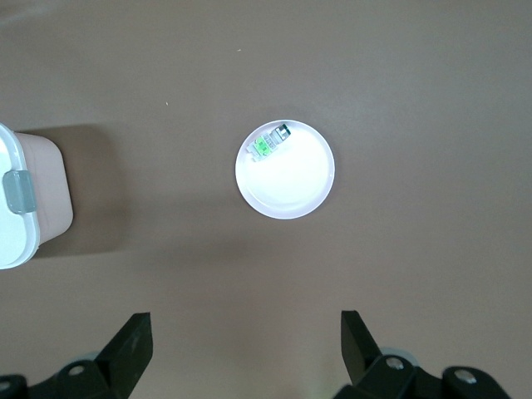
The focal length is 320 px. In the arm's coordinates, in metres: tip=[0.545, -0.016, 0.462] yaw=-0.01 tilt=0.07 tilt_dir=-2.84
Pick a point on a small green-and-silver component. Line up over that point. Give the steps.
Small green-and-silver component: pixel (269, 141)
Where the gripper would land: (276, 198)
Offset right in the image: about -0.010 m
Offset up in the image: about 0.107 m
Image right, in the arm's axes = (cos(yaw), sin(yaw)) = (cos(-0.01), sin(-0.01)) = (1.000, -0.010)
Image up, in the arm's axes = (-sin(yaw), cos(yaw)) = (0.010, 1.000)
Move = offset right * image right + offset up * image up = -0.010 * (1.000, -0.010) + 0.107 * (0.010, 1.000) = (-0.009, 0.107) m
Goal = tip + move = (0.545, -0.016) + (-0.009, 0.107) = (0.536, 0.091) m
Distance to move = sqrt((-0.009)^2 + 0.107^2) = 0.107 m
Lined up before moving (within 0.02 m)? 0.107 >= 0.02, so no
